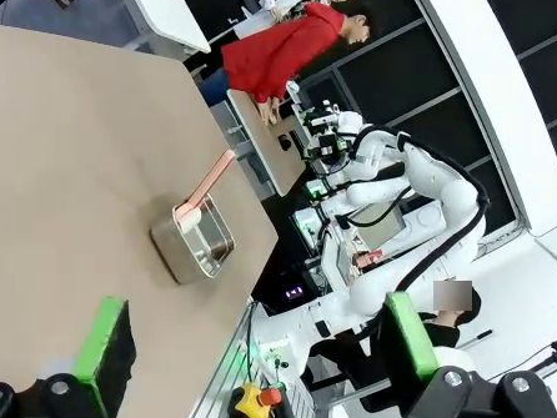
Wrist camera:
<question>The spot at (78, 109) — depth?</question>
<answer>63.5 cm</answer>
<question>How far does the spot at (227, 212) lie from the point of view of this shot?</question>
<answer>103.1 cm</answer>
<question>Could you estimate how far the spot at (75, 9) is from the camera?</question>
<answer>256.8 cm</answer>
